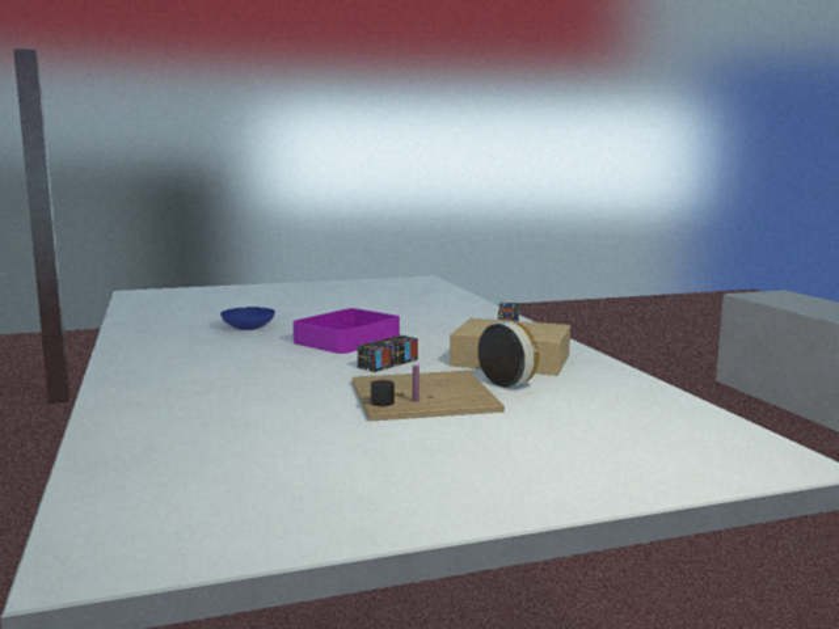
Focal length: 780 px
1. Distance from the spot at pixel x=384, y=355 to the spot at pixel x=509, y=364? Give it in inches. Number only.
7.5
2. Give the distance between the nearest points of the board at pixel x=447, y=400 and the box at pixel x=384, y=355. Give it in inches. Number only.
1.6
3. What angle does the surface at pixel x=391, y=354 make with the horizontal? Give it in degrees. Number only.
90
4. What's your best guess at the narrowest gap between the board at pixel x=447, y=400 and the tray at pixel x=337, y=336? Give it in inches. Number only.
6.0
